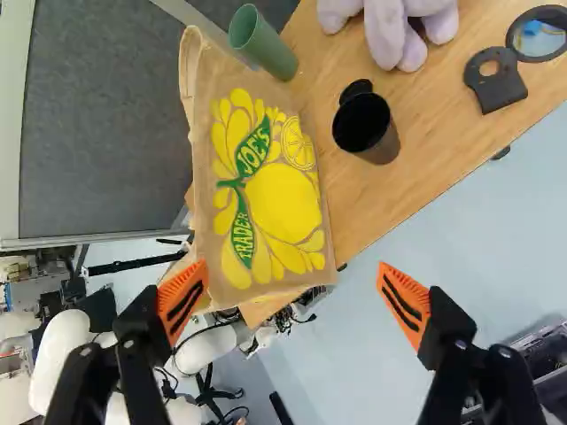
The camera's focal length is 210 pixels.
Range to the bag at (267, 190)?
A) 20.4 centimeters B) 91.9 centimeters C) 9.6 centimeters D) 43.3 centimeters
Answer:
D
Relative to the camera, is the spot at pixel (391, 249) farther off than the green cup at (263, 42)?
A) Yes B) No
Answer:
A
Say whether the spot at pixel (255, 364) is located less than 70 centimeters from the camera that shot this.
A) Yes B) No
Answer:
B
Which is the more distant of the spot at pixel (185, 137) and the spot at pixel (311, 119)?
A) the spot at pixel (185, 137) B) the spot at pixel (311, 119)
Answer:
A
